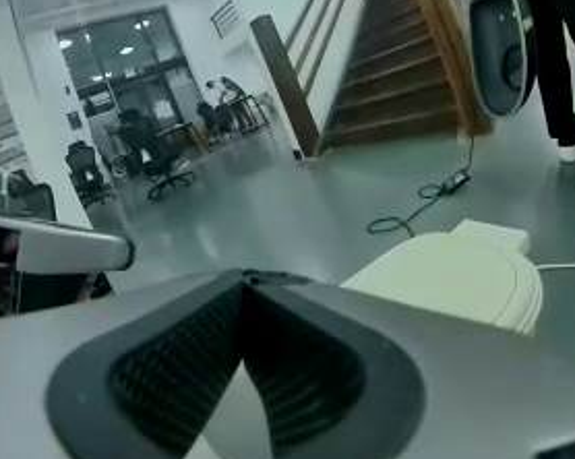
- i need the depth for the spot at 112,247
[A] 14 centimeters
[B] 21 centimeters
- B
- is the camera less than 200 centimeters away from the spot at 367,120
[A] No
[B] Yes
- A
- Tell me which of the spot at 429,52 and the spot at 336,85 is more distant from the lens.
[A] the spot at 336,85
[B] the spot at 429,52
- A
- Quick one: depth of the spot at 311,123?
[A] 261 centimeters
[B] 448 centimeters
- A
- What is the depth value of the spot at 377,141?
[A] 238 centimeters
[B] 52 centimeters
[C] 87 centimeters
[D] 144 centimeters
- A
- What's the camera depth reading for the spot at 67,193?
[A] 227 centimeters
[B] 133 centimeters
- A
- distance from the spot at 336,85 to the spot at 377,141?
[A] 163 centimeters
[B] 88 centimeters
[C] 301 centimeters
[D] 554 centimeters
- B
